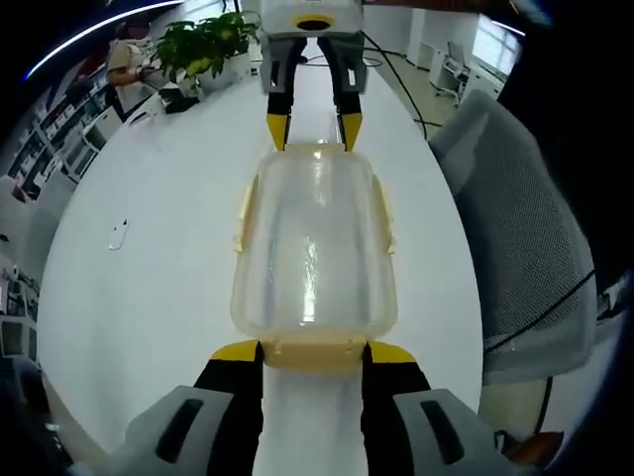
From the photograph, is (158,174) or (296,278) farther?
(158,174)

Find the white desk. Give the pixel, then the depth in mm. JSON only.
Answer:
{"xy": [149, 268], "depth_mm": 239}

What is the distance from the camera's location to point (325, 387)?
17.7 cm

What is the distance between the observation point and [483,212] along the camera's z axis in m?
0.262

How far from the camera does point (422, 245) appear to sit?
0.244 meters

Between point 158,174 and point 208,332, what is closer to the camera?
point 208,332

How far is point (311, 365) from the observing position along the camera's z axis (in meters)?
0.109

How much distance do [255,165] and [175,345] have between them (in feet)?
0.944

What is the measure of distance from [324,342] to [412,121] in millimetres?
484

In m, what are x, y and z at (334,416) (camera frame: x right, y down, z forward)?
(0.022, 0.177, 0.162)

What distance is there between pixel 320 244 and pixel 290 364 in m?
0.096

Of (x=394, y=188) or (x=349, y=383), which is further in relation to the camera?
(x=394, y=188)

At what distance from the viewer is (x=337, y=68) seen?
138mm

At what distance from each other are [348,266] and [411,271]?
0.113m

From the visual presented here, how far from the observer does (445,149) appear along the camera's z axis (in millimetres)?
318

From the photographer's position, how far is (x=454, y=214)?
0.266 meters

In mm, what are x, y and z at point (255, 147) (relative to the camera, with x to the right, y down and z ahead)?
(-103, -174, 335)

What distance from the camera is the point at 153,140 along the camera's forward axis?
0.404 m
